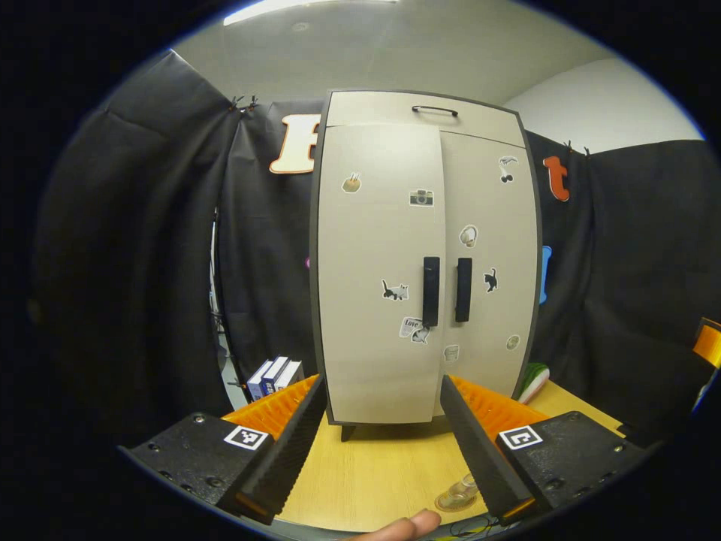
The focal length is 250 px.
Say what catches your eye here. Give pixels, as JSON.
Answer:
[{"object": "bottle", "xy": [462, 492]}]

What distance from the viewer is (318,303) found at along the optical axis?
0.461 m

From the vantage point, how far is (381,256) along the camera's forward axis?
1.350 feet

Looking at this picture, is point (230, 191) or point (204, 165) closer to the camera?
point (204, 165)

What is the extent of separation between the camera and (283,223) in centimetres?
79.5

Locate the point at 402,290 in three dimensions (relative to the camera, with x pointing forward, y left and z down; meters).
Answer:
(0.407, -0.071, 0.039)

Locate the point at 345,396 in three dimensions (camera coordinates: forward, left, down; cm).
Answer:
(46.5, 3.9, 31.5)

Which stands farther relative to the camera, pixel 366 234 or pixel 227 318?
pixel 227 318

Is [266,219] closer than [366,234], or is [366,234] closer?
[366,234]

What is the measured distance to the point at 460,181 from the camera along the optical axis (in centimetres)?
41.7

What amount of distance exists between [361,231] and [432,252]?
130 mm

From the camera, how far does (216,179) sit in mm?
680

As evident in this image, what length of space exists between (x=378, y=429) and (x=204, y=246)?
33.76 inches

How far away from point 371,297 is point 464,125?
1.624 feet

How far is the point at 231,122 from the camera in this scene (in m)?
0.675

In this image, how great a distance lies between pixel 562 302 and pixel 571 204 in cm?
52.8

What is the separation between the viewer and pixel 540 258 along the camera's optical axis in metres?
0.422

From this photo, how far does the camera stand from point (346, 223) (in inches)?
16.81
